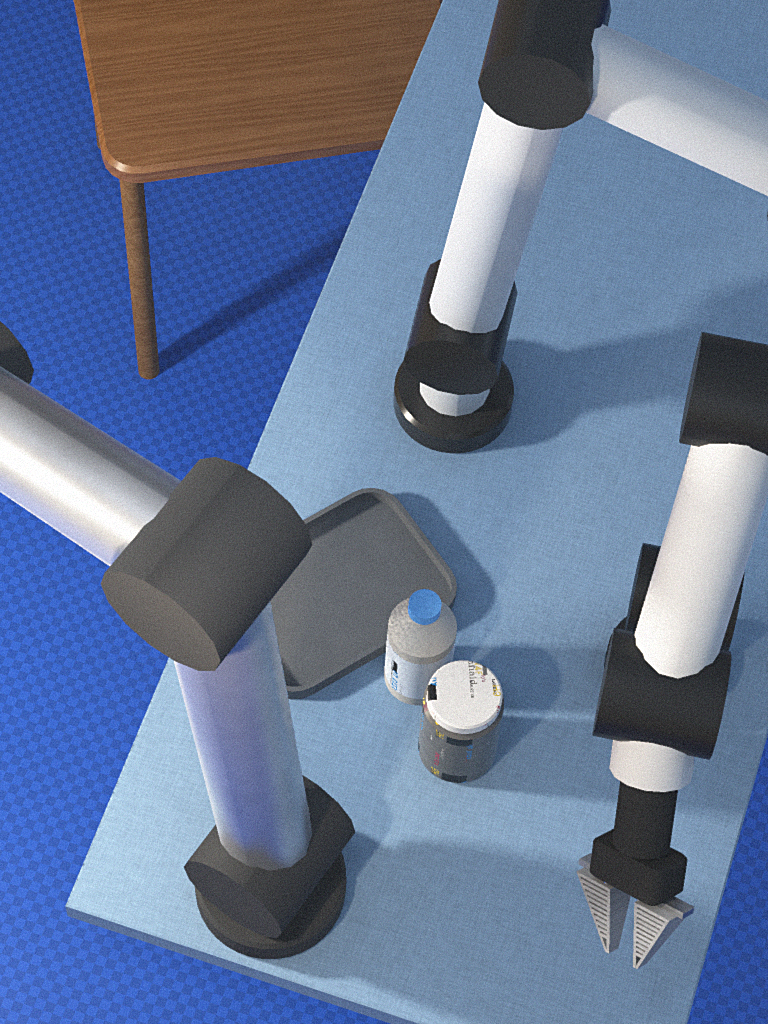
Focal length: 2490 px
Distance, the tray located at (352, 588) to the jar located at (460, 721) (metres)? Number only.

0.25

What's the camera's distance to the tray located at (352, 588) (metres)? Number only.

2.44

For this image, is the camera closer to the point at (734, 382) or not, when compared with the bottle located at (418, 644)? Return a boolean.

True

